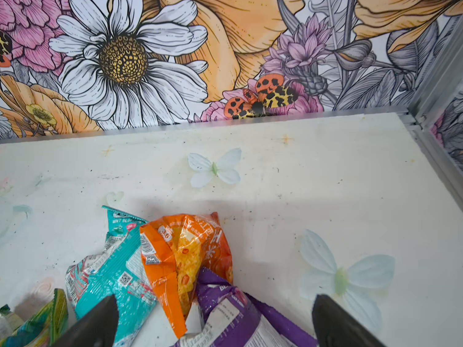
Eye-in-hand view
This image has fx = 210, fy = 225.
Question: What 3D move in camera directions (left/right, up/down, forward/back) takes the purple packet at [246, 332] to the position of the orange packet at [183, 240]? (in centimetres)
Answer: left: 6.4 centimetres, then up: 6.2 centimetres, then forward: 5.7 centimetres

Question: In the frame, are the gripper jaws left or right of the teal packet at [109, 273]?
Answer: right

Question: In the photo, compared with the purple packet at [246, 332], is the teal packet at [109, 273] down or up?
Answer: up

